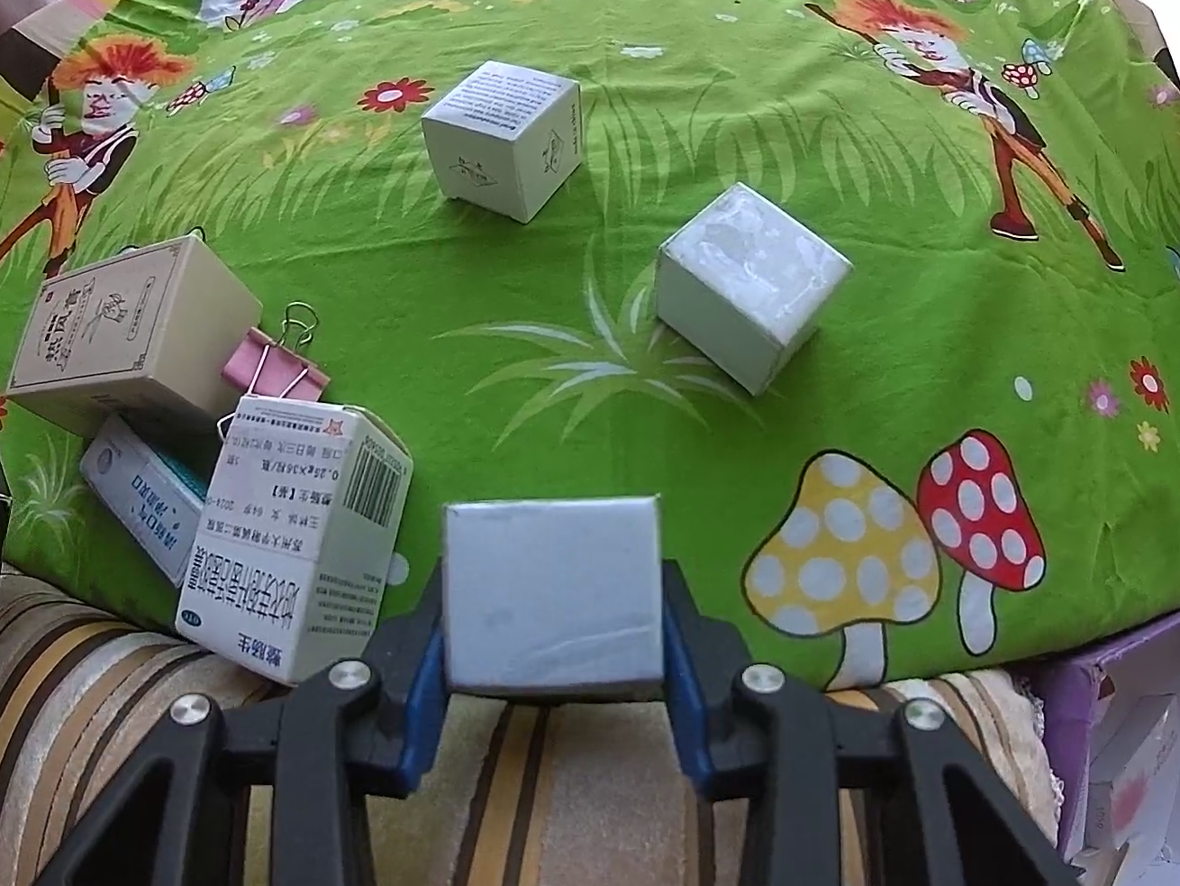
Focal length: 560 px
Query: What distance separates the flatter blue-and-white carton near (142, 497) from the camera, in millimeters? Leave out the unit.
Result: 131
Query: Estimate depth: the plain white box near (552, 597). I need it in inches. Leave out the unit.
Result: 3.6
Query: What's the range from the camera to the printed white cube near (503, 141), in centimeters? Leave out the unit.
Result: 15.8
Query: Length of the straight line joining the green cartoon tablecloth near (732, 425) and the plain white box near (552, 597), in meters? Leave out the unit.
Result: 0.090
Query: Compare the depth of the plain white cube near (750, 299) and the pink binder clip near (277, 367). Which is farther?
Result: pink binder clip
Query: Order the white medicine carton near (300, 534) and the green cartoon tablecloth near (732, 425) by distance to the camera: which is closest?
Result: white medicine carton
